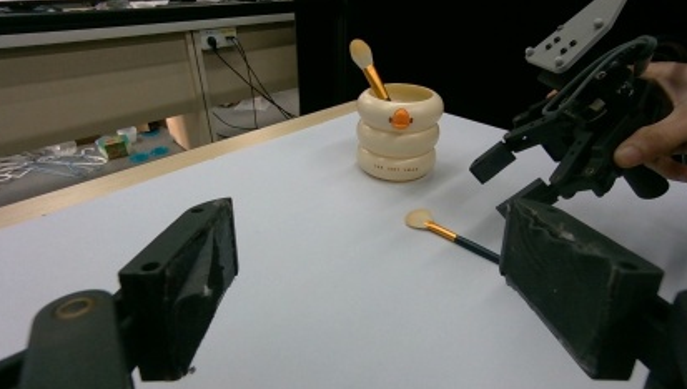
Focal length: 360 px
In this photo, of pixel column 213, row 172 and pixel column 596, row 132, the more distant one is pixel column 213, row 172.
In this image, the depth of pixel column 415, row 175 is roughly 17.2 in.
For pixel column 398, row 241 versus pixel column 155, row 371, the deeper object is pixel column 398, row 241.
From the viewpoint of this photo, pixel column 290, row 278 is 12.1 in away.
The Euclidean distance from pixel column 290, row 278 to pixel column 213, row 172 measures 8.9 in.
